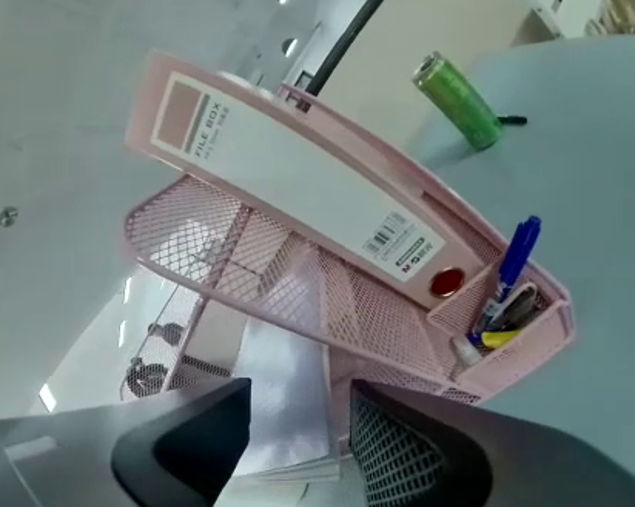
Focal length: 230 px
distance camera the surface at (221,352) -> approx. 786 mm
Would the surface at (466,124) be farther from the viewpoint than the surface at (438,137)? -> no
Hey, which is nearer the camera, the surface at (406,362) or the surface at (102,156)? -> the surface at (406,362)
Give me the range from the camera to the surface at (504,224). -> approx. 231 mm
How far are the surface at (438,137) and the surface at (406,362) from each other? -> approx. 463 mm
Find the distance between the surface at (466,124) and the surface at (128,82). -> approx. 4165 mm
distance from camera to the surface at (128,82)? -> approx. 2282 mm
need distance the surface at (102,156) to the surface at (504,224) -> approx. 4224 mm
